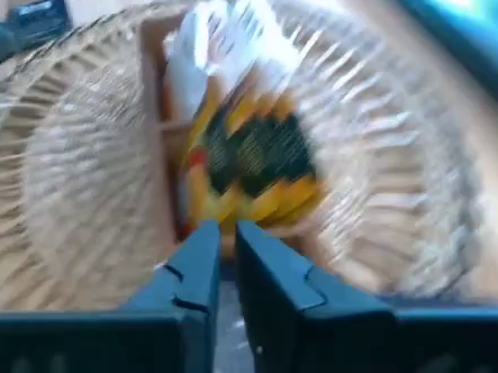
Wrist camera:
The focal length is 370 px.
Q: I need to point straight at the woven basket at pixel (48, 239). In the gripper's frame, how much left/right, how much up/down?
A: left by 10.8 centimeters, down by 7.0 centimeters
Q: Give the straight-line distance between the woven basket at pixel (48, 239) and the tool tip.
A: 17.2 centimeters
